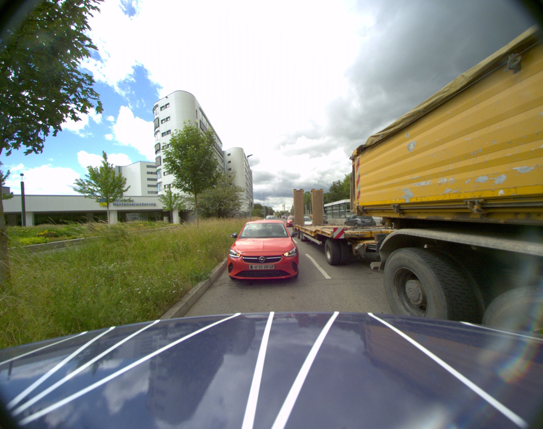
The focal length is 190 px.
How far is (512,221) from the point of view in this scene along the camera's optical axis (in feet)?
4.09

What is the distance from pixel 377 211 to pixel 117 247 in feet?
24.5

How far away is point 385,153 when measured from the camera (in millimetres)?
2541

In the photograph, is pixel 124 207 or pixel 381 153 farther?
pixel 124 207

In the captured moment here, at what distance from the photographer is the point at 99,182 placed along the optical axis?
14748mm

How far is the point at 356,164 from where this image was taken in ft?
11.4

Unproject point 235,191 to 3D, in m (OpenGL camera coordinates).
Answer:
(-4.01, 2.72, -20.47)

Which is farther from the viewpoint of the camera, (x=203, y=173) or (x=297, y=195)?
(x=297, y=195)

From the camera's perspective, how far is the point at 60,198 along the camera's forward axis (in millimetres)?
29532

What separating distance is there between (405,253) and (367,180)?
1235 millimetres

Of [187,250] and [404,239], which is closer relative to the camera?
[404,239]

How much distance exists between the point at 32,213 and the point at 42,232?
27.9m

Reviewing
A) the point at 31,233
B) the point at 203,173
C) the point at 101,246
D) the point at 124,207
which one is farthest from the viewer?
the point at 124,207

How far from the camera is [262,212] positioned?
56.8 meters

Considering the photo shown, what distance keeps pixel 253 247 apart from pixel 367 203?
2.70m

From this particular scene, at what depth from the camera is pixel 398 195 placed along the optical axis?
7.58ft

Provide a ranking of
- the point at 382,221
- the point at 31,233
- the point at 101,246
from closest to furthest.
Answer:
1. the point at 382,221
2. the point at 101,246
3. the point at 31,233

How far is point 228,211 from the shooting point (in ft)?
63.6

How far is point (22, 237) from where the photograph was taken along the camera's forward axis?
1062cm

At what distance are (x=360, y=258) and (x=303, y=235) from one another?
18.4ft

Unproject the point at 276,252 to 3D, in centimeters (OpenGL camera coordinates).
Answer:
(8, -81, -435)

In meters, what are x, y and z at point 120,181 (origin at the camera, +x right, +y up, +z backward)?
(-12.93, 3.01, -16.23)

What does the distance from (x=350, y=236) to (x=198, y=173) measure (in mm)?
8624
